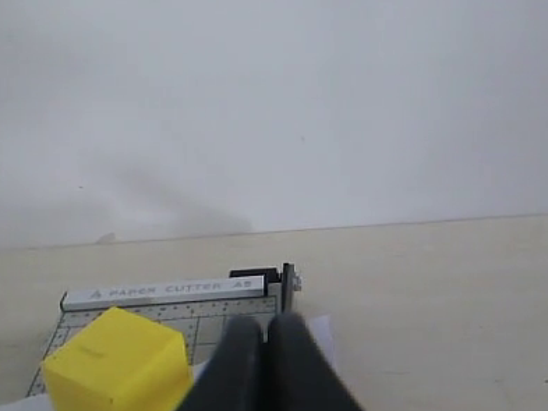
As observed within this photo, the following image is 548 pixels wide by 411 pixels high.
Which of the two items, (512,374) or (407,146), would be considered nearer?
(512,374)

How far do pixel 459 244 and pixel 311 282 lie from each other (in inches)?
5.70

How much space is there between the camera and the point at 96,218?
70.5 centimetres

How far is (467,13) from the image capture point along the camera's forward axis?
1.892ft

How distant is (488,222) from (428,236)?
0.062 metres

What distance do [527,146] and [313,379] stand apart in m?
0.596

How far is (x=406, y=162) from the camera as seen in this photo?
65.3 centimetres

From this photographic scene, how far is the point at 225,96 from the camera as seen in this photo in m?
0.627

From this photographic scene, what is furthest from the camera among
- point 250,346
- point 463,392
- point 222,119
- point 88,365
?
point 222,119

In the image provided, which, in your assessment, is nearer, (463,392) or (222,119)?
(463,392)

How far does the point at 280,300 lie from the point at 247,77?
0.675ft

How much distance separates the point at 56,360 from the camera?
0.420 metres

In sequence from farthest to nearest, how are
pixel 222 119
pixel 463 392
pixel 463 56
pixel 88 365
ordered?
1. pixel 222 119
2. pixel 463 56
3. pixel 463 392
4. pixel 88 365

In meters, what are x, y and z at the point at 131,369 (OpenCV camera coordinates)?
(-0.083, 0.095, 0.406)

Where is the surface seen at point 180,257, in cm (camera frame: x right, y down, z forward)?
(-9.2, 5.0, 67.8)

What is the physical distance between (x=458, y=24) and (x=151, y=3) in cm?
26.3

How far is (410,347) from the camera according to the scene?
0.538 metres

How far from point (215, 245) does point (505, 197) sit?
28.6 centimetres

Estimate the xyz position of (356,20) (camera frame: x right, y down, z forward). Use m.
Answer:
(0.070, -0.159, 0.584)

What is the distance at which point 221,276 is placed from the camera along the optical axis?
0.644m

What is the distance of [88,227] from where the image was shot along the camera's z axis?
711 mm

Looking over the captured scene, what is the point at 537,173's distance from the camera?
0.653m

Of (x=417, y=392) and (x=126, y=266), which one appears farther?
(x=126, y=266)
